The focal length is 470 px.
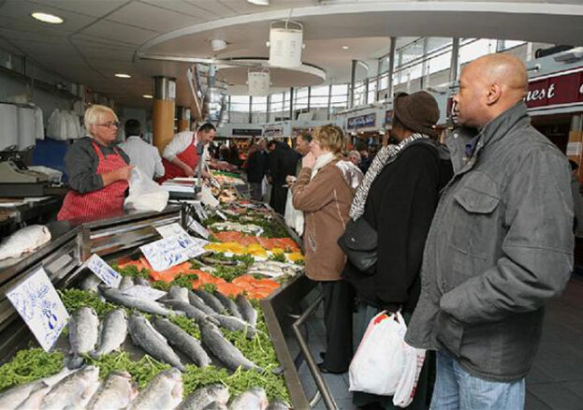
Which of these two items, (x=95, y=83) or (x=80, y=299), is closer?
(x=80, y=299)

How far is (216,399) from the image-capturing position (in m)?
1.62

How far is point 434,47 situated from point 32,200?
51.5ft

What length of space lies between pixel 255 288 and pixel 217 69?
404 inches

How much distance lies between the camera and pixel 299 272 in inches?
153

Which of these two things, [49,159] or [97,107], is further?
[49,159]

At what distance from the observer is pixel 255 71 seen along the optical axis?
27.4 ft

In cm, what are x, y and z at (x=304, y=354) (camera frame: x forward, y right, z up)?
(273, 8, -88)

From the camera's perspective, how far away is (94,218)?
10.4ft

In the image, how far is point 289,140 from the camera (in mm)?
29531

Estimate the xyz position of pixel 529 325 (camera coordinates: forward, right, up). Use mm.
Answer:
(1807, 922, -467)

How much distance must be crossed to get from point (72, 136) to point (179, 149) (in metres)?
4.27

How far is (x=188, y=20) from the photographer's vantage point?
223 inches

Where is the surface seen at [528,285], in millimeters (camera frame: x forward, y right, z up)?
(1544, 785, -268)

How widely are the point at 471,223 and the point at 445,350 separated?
0.58m

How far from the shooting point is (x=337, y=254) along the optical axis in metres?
3.84

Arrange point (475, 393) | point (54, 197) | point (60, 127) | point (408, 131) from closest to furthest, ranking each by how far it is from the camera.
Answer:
1. point (475, 393)
2. point (408, 131)
3. point (54, 197)
4. point (60, 127)

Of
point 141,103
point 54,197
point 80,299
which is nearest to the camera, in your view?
point 80,299

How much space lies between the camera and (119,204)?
3.79m

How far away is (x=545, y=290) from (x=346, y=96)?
30.5m

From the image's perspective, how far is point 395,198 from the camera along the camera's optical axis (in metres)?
2.79

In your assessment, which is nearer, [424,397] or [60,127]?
[424,397]

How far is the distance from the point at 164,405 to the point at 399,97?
2.31 m
